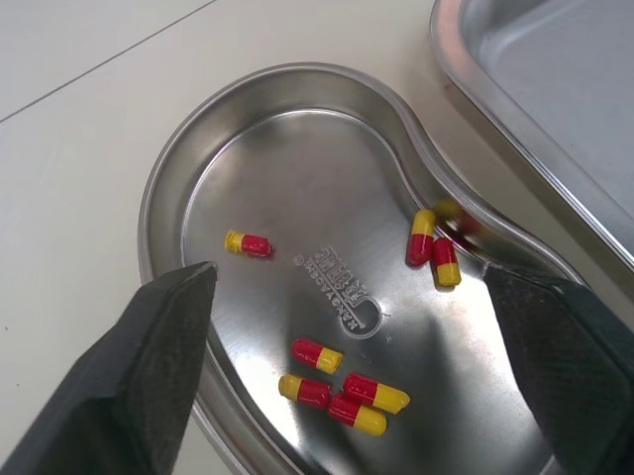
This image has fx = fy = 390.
Question: How far into the scene is pixel [314, 170], counting from the camera? Report lengths in cm. Just the number.
Answer: 16.8

Question: From this vantage point, how far off is the capsules at [317, 354]? Report lengths in cm. Just the number.
Answer: 13.5

Question: How far do you reckon the capsules at [317, 354] is from pixel [312, 368]? Report lengths in cm. Just the number.
Answer: 0.7

Question: How far is pixel [564, 234] to pixel [449, 300]? Report lengths in cm. Just the number.
Answer: 4.4

Question: What distance is pixel [442, 298] from the camera at? Report lengths in cm. Just the number.
Answer: 14.0

Question: In the actual world, pixel [283, 418] is how far from pixel [442, 298]? Report lengths in cm. Just the number.
Answer: 7.0

